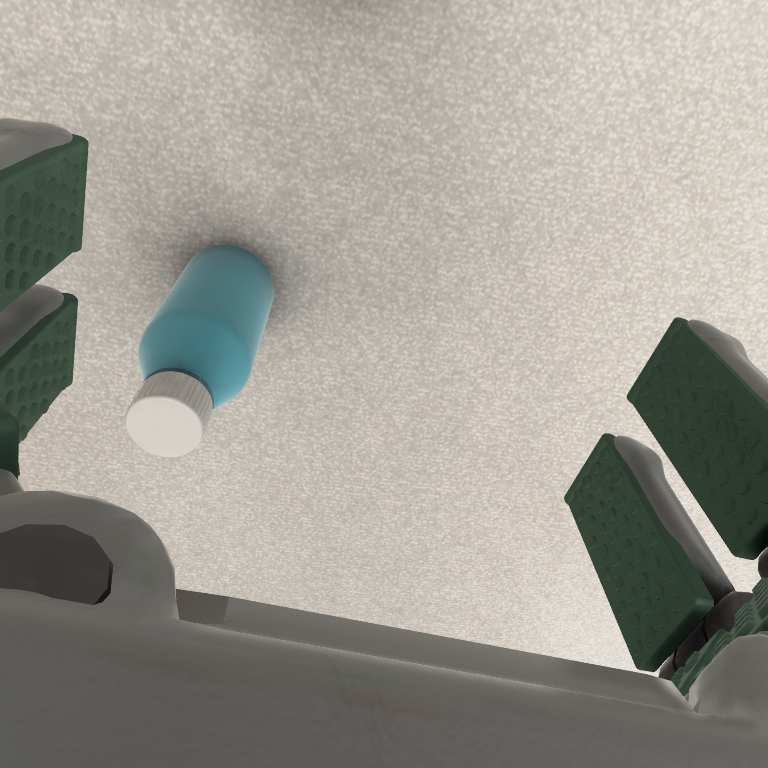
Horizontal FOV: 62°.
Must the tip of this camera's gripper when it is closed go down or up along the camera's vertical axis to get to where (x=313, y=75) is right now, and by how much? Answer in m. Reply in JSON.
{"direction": "up", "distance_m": 0.122}

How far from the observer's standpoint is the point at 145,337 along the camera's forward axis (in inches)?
9.39

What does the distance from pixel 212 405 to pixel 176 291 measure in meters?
0.061

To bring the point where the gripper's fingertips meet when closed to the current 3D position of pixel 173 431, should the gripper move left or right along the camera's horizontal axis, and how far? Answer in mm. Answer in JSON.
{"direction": "left", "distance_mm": 67}

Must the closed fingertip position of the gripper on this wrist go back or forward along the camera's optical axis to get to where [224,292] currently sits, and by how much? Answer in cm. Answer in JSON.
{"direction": "forward", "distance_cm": 12.9}

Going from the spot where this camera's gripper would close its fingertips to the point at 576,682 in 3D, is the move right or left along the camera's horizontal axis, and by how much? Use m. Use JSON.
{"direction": "right", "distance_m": 0.018}

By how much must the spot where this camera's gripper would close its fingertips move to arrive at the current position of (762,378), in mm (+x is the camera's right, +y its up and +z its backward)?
(68, -6, 21)

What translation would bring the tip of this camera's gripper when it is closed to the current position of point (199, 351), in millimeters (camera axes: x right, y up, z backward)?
(-63, 5, -100)

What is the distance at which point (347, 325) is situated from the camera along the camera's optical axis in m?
0.326

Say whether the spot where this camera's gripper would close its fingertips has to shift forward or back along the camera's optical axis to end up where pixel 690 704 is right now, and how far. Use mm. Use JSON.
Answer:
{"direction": "back", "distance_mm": 78}

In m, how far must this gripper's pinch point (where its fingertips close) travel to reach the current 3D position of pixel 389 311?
0.196

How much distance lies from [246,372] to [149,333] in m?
0.039

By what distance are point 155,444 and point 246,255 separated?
11.5 cm

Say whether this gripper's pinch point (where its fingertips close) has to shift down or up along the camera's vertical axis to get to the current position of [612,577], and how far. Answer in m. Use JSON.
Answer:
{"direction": "down", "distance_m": 0.046}

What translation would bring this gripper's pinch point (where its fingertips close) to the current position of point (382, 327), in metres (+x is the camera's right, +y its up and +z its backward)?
(0.003, 0.022, -0.198)

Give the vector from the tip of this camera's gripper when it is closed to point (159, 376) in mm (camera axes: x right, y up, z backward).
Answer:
(-73, -5, -87)

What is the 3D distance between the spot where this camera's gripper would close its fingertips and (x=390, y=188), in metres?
0.181

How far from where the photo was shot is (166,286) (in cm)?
31.3

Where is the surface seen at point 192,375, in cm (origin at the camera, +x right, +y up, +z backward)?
(-6.7, 0.3, -22.2)

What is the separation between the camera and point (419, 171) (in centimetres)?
28.6
